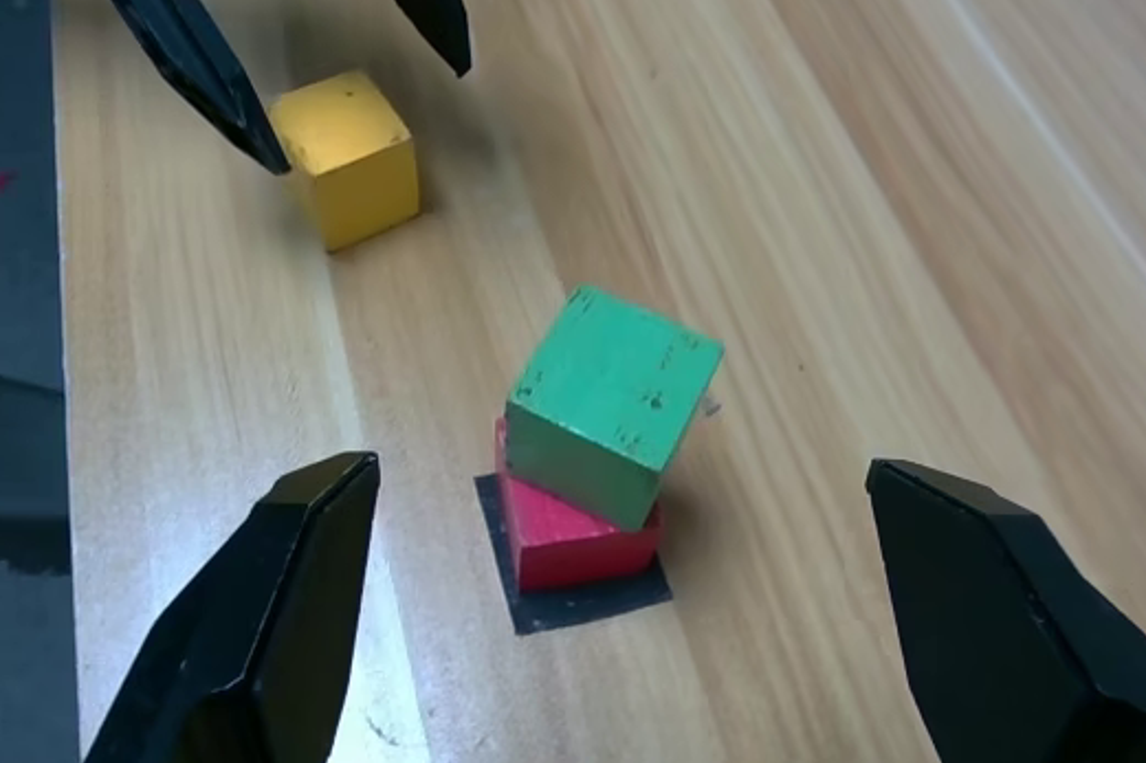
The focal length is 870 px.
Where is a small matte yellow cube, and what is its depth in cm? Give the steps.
Pixel: (339, 130)
Endpoints: (320, 82), (385, 229)
Size in the image = √((385 - 320)² + (229 - 82)²) = 161 px
Real size ≈ 5.6 cm
Depth = focal length × real size / size in the image = 870 × 5.6 / 161 = 30.3 cm
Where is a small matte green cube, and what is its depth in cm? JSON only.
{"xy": [599, 410], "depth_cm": 20.7}
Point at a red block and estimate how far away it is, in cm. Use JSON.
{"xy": [559, 544], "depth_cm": 23.4}
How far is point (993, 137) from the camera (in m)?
0.36
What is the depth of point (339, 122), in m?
0.30
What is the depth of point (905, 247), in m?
0.34
